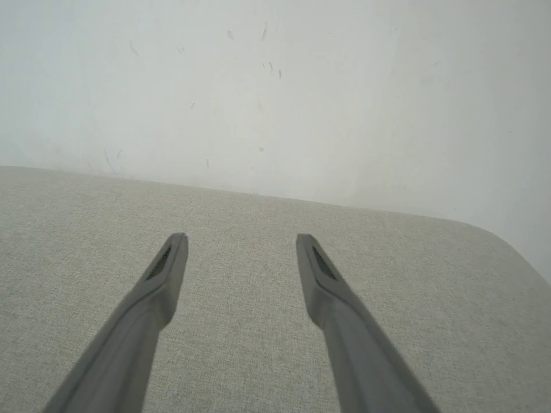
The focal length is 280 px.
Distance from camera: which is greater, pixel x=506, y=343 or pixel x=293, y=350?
Pixel x=506, y=343
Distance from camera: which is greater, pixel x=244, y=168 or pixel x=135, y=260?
Pixel x=244, y=168
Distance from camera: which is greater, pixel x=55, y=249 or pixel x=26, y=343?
Pixel x=55, y=249
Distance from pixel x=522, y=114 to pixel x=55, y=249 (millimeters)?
Around 764 millimetres
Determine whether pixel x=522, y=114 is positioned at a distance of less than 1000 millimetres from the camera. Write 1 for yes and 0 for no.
1
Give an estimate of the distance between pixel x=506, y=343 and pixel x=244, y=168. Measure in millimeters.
Around 510 millimetres
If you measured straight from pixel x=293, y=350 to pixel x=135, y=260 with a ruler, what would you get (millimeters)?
Around 198 millimetres
